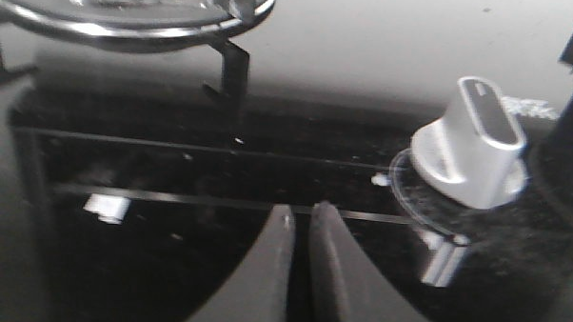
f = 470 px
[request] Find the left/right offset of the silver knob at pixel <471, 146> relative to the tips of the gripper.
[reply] right 59 millimeters
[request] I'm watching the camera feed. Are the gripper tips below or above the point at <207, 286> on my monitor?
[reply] above
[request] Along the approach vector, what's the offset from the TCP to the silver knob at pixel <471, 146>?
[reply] ~51 millimeters
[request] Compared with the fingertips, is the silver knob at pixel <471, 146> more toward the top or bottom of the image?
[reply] top
